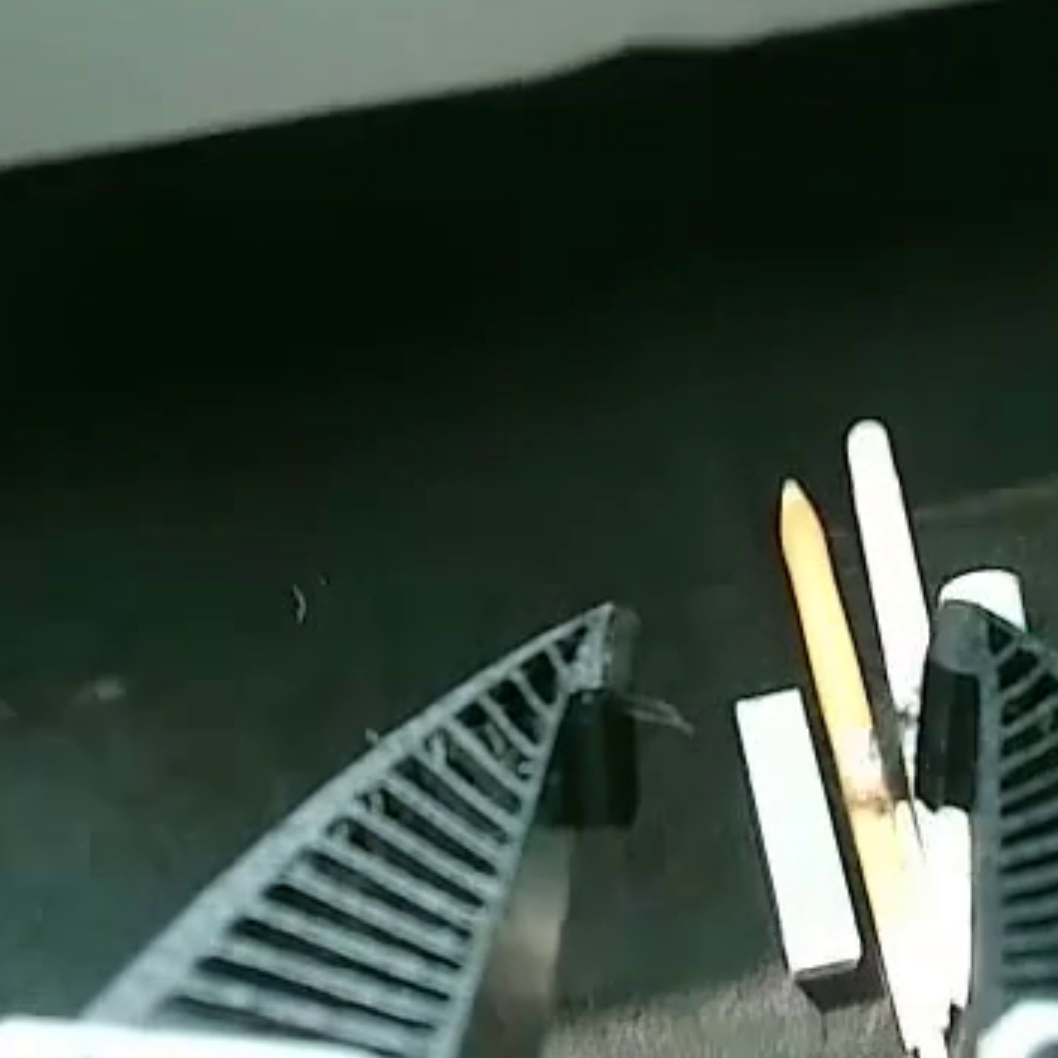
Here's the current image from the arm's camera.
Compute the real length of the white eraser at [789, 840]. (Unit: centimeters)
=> 6.2 centimeters
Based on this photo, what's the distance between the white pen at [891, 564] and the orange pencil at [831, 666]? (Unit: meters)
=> 0.029 meters
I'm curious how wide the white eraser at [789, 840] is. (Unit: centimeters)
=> 1.7 centimeters
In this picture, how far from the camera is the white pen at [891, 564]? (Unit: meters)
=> 0.330 meters
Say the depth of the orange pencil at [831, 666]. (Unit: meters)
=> 0.320 meters
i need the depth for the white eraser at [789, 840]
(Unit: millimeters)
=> 303 millimeters
